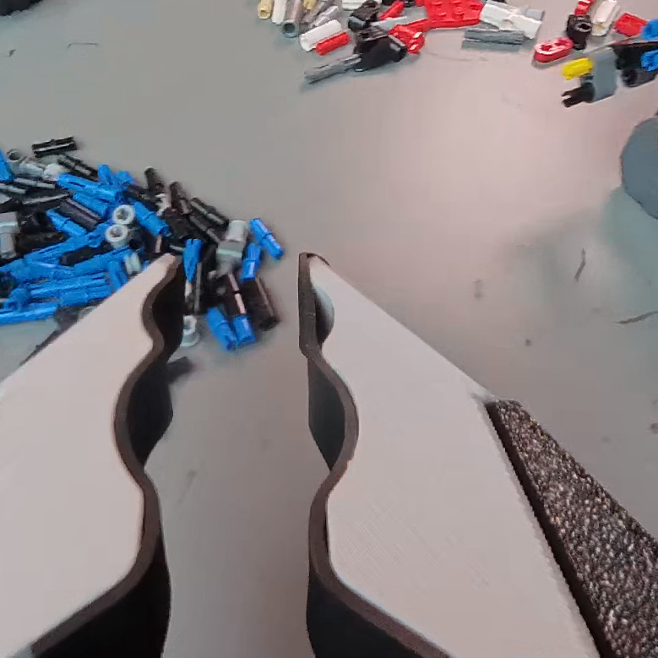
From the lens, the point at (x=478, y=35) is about 11 inches away.
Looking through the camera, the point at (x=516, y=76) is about 11 inches away.
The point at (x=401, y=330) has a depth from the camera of 4 inches.
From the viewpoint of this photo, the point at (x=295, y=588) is 7 inches away.
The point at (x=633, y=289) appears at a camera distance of 9 inches.
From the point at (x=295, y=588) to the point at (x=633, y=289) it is 6 inches.
